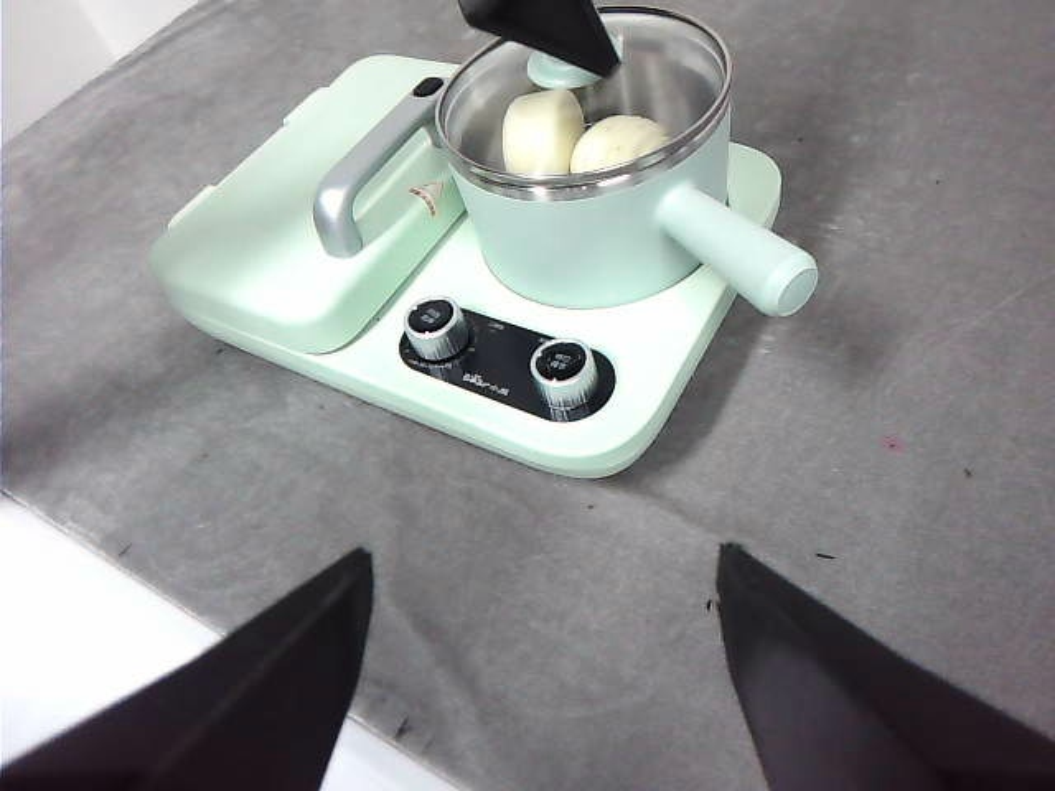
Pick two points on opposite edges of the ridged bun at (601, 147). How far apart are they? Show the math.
Actual size: about 5.1 cm
Edges: (571, 162), (655, 122)
Size in pixels = sqrt((655 - 571)^2 + (162 - 122)^2) = 93 px
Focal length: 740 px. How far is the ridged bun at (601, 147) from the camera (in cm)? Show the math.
Distance = focal length * actual size / size in pixels = 740 * 5.1 / 93 = 40.6 cm
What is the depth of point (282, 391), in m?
0.506
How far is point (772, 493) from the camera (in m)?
0.391
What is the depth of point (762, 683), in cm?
10.0
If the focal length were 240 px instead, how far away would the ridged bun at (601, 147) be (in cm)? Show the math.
Distance = focal length * actual size / size in pixels = 240 * 5.1 / 93 = 13.2 cm
